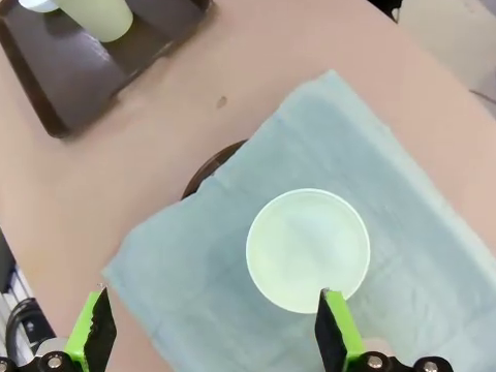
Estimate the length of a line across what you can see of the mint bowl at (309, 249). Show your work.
True span: about 11.4 cm
Edge pixels: (250, 274), (365, 224)
Apparent span = sqrt((365 - 250)^2 + (274 - 224)^2) = 125 px
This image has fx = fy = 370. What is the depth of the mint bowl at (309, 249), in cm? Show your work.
Depth = focal length * true span / apparent span = 370 * 11.4 / 125 = 33.7 cm
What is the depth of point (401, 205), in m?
0.349
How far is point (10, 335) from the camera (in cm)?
61.1
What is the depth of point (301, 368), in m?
0.352
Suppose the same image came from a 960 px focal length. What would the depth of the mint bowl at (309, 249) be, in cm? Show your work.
Depth = focal length * true span / apparent span = 960 * 11.4 / 125 = 87.6 cm
